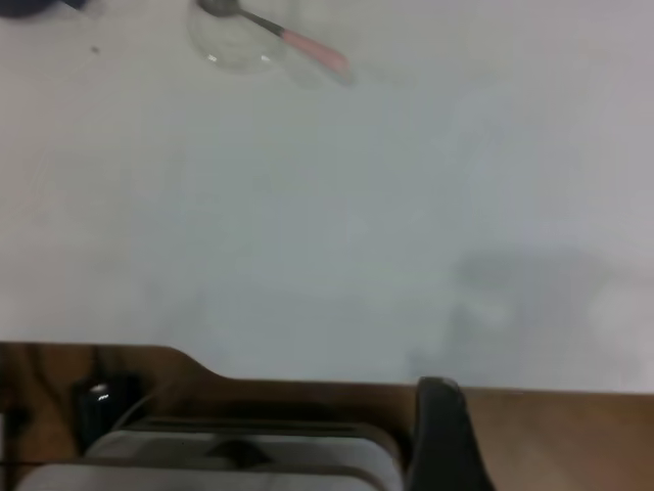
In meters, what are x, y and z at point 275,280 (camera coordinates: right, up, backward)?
(-0.037, -0.023, -0.489)

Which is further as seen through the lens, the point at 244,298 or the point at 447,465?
the point at 244,298

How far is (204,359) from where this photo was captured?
0.496 metres

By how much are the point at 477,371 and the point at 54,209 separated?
0.361 m

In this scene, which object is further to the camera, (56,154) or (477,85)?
(56,154)

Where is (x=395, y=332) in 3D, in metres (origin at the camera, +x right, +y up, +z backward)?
(0.057, -0.062, -0.476)

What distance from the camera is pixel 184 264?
0.499 metres

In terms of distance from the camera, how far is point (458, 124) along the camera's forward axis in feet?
1.546

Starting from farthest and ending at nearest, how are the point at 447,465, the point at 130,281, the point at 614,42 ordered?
the point at 130,281, the point at 614,42, the point at 447,465

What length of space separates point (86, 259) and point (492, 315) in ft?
1.065

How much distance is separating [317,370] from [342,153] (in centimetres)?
17.0

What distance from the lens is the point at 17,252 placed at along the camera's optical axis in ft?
1.699

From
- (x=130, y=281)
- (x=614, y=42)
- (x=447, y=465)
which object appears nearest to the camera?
(x=447, y=465)

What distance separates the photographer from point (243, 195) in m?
0.494

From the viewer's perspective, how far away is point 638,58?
45.4 cm

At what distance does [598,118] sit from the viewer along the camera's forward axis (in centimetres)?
45.8

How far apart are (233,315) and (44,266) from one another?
0.163 metres

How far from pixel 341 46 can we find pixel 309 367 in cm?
25.1

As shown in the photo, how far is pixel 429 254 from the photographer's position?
0.474 m

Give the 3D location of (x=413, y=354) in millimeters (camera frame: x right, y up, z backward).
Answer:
(70, -79, -474)

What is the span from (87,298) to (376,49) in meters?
0.304

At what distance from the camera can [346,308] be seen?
481mm
